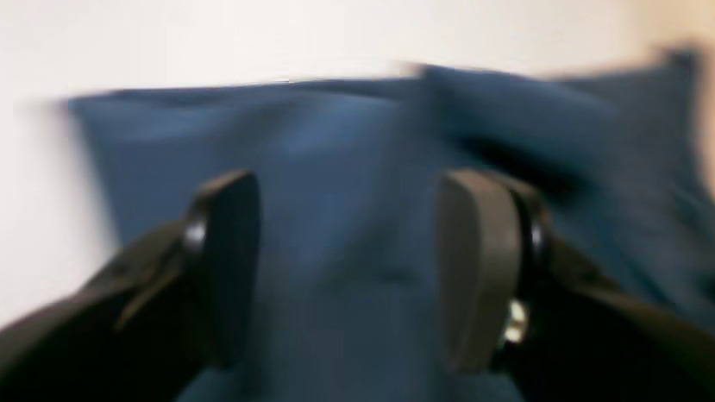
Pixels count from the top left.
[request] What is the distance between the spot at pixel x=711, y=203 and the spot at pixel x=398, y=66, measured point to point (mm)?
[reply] 270 mm
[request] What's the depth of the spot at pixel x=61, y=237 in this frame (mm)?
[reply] 141 mm
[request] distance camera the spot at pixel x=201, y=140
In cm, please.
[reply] 16.6 cm
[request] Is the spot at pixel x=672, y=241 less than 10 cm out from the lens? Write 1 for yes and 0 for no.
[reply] 0
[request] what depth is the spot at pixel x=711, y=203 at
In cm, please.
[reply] 34.0 cm
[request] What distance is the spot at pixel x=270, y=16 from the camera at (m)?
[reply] 0.199 m
